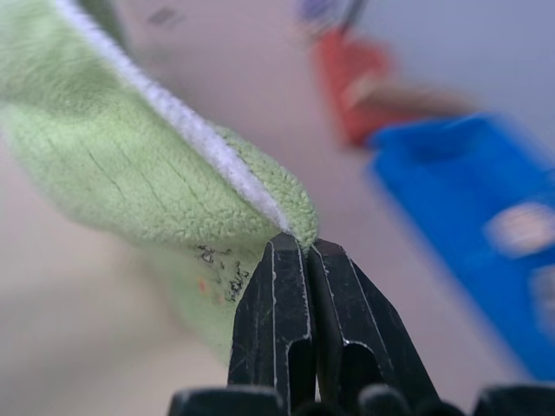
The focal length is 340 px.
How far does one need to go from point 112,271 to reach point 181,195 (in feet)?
0.612

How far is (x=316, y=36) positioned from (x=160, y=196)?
57.7cm

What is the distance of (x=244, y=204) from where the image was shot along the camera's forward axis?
0.105 m

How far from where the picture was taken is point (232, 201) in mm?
107

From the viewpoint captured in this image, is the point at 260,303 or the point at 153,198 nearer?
the point at 260,303

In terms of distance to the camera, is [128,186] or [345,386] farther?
[128,186]

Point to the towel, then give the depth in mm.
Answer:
[112, 165], 134 mm

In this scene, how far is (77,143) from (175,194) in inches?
2.18

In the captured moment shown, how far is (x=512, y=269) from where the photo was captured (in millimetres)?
397

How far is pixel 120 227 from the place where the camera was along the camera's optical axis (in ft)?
0.427

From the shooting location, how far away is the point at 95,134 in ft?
0.457

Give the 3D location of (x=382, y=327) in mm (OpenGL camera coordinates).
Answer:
(20, -22, -63)

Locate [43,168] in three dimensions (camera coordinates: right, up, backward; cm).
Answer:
(-9.4, 1.6, -14.0)

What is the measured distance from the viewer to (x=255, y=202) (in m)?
0.099

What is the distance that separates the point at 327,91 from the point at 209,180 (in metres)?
0.448

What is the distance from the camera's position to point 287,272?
0.073 m

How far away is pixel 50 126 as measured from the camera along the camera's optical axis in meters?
0.143

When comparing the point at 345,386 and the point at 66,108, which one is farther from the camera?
the point at 66,108
